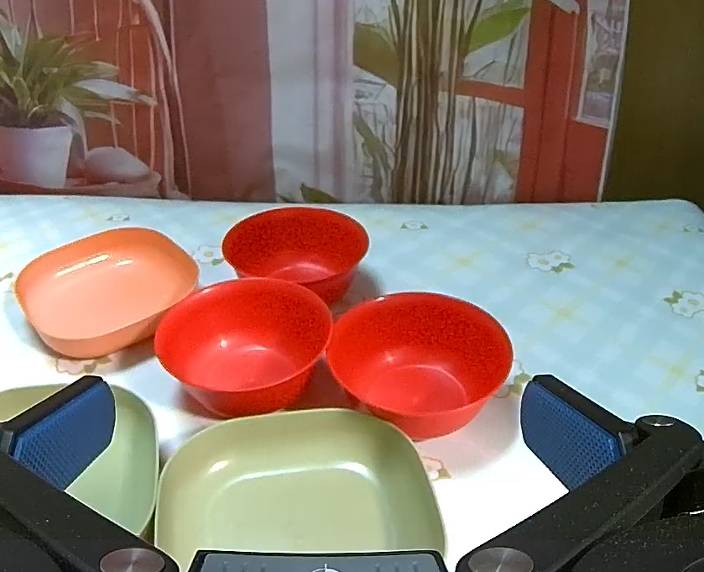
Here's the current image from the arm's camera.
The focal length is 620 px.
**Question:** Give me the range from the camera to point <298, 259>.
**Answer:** 557 millimeters

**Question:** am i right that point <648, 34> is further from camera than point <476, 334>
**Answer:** yes

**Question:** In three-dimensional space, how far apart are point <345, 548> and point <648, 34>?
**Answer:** 612 millimeters

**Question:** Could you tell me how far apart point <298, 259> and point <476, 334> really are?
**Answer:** 196 millimeters

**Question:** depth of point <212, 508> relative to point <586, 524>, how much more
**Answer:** 276 millimeters

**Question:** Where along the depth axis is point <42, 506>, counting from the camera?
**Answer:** 66 millimeters

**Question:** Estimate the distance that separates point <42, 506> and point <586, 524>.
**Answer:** 64 millimeters

